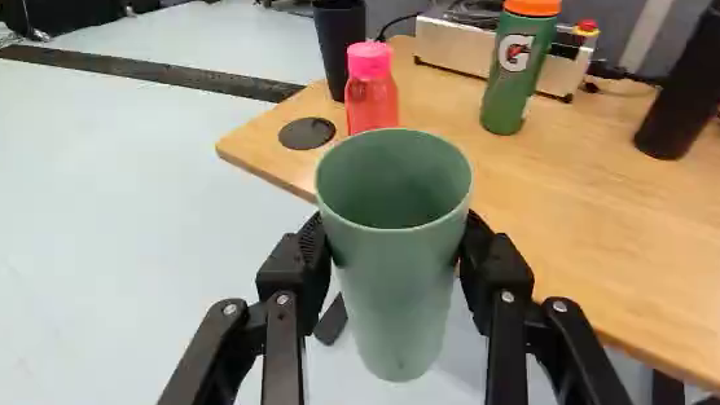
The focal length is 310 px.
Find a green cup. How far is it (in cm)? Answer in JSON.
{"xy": [396, 294], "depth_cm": 14.9}
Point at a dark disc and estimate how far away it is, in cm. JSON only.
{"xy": [307, 133], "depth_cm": 49.9}
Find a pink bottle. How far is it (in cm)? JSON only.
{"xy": [372, 93], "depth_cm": 34.9}
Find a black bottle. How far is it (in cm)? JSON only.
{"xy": [710, 71], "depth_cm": 36.9}
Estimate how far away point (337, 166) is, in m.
0.171
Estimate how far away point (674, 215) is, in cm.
37.5
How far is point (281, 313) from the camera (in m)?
0.115
